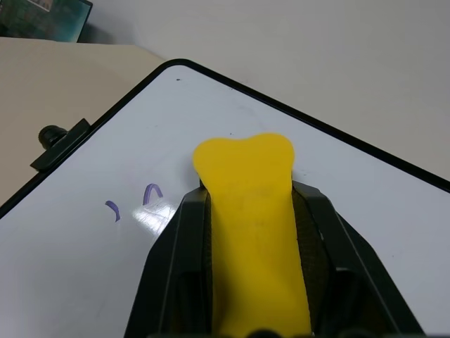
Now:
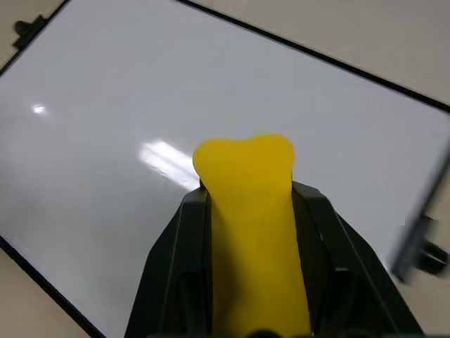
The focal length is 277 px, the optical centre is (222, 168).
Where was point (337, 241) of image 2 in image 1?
on the gripper
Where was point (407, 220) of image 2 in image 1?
out of view
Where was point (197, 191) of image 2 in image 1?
on the gripper
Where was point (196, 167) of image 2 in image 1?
moved
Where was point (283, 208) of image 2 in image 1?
moved
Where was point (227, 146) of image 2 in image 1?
moved
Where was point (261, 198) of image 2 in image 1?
moved
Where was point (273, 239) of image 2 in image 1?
moved
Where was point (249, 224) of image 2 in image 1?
moved
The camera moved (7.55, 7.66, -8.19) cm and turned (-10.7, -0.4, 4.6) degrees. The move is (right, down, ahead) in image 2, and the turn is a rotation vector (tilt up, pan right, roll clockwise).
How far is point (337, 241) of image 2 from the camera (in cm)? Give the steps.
Match in image 1: it moves with the camera, so can't triangulate
Depth ≈ 6.6 cm
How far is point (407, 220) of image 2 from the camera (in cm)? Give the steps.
Match in image 1: out of view, so can't triangulate
Depth ≈ 14.5 cm
